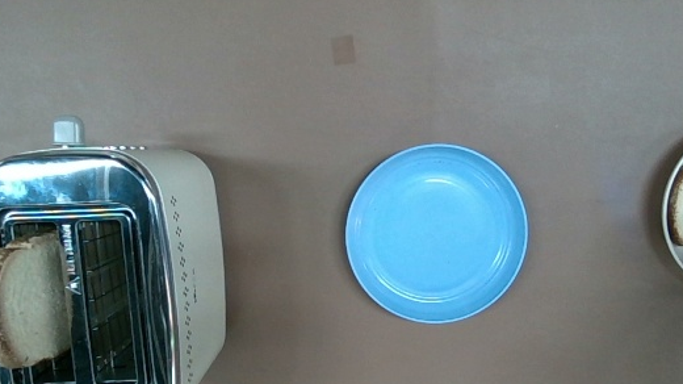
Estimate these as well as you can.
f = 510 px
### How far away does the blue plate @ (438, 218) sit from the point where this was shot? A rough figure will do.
57 centimetres

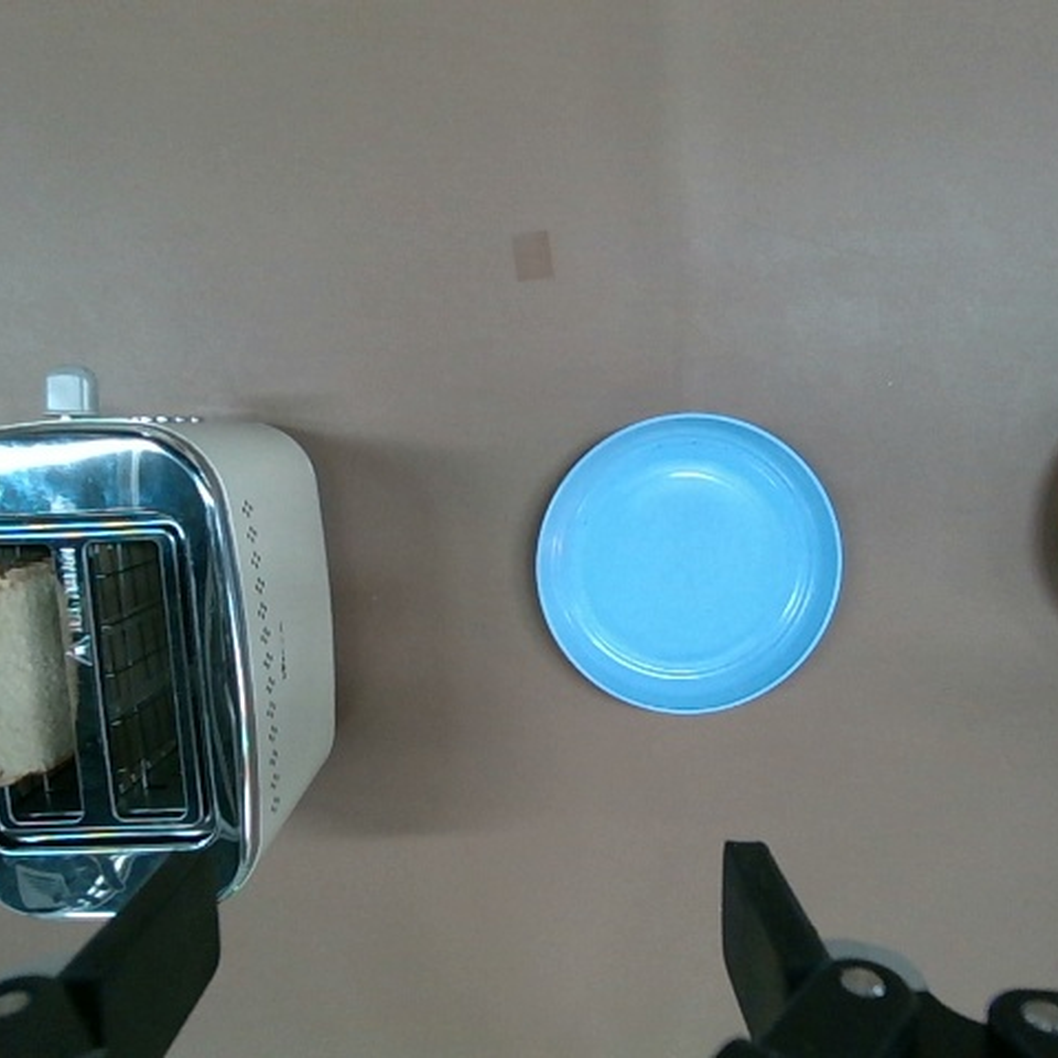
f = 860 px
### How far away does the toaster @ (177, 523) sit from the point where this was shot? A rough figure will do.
40 centimetres

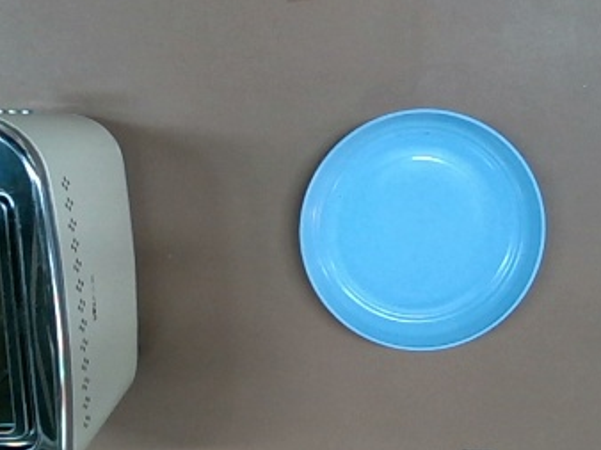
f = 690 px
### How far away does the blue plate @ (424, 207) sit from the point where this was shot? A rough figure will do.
57 centimetres

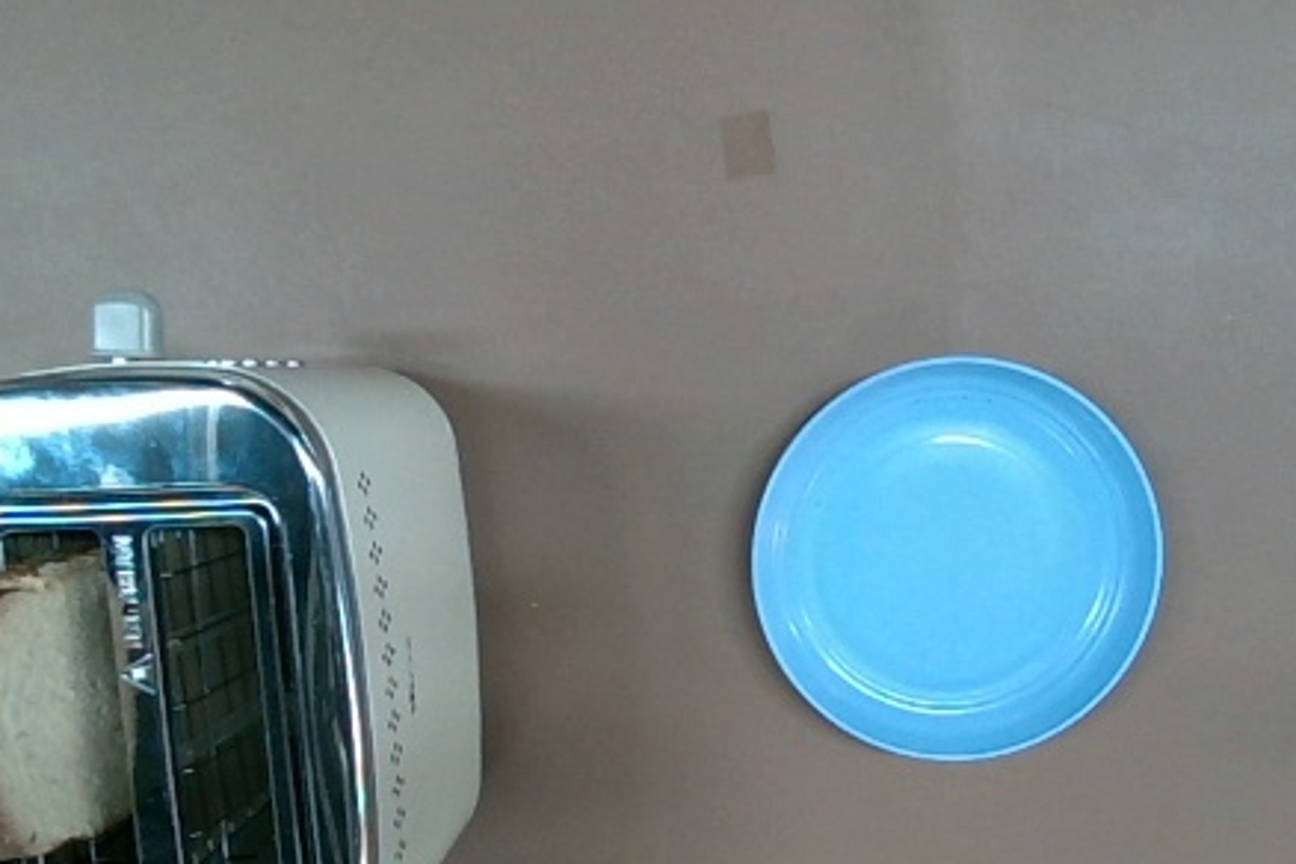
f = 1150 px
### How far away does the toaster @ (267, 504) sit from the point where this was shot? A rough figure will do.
40 centimetres

